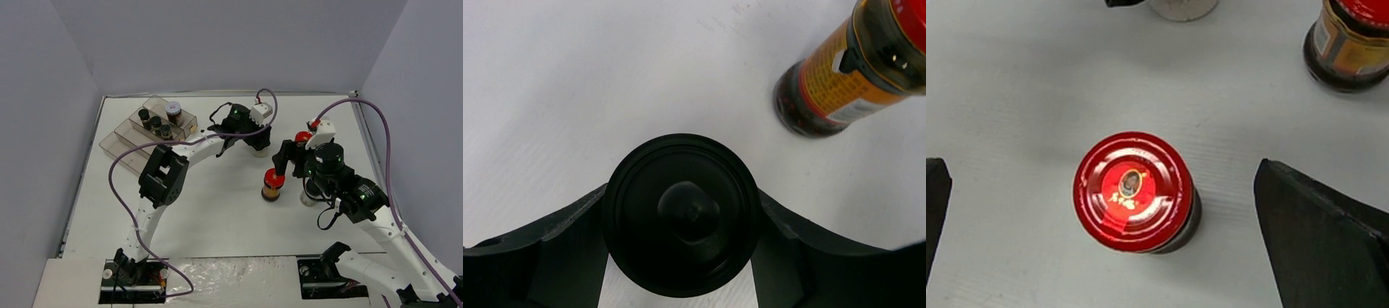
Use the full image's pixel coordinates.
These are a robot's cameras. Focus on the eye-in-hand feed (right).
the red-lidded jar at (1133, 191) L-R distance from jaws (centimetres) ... 1.8 right
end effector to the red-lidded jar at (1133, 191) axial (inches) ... 2.4
